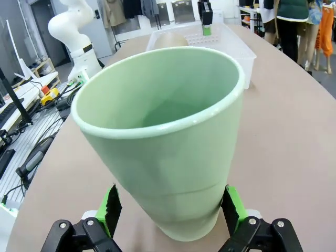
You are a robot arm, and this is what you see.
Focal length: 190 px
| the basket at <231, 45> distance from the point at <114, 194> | 44.3 centimetres |
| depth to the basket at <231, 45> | 42.4 centimetres |
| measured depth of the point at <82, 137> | 32.8 centimetres |
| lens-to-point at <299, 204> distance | 16.8 centimetres |
